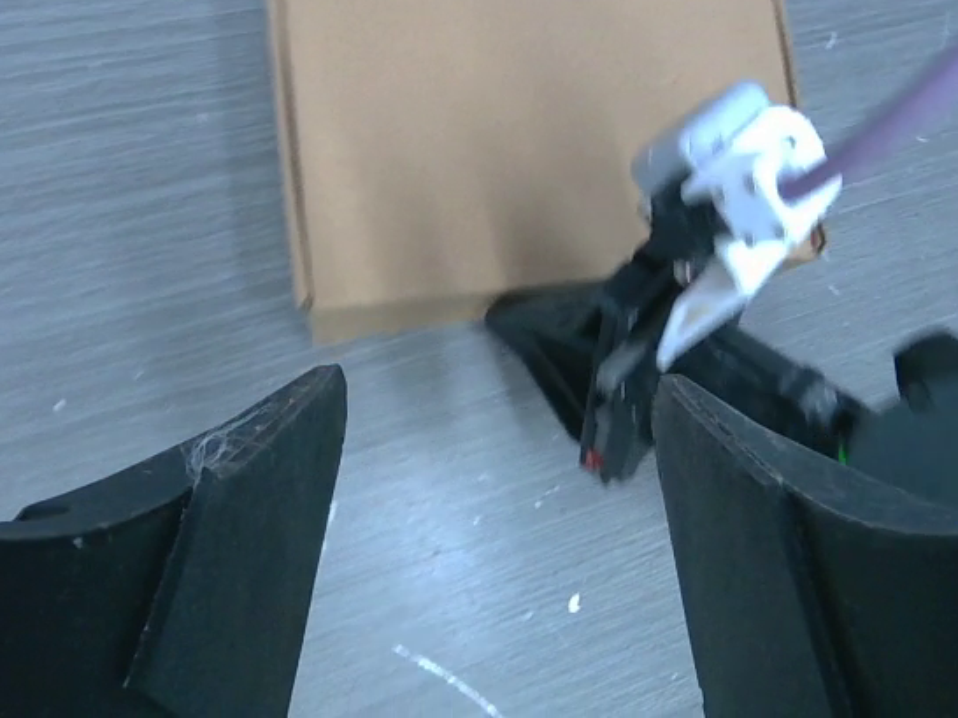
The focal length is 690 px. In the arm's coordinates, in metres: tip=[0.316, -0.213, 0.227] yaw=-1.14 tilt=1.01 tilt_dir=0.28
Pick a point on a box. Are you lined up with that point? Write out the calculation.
Box: at (479, 67)
Going straight down, the gripper lands at: (399, 378)
Error right in the image ≈ 0.026 m
Error up in the image ≈ 0.143 m
Image right, in the arm's axes = (cos(yaw), sin(yaw)) = (cos(-1.14), sin(-1.14)) = (0.418, -0.909)
Image up, in the arm's axes = (-sin(yaw), cos(yaw)) = (0.909, 0.418)
Move = error right × image right + error up × image up = 0.026 × (0.418, -0.909) + 0.143 × (0.909, 0.418) = (0.141, 0.036) m
Target = tip + move = (0.316, -0.213) + (0.141, 0.036) = (0.457, -0.177) m
Length of the move = √(0.141² + 0.036²) = 0.146 m
Lined up (within 0.02 m)? 0.146 ≥ 0.02, so no
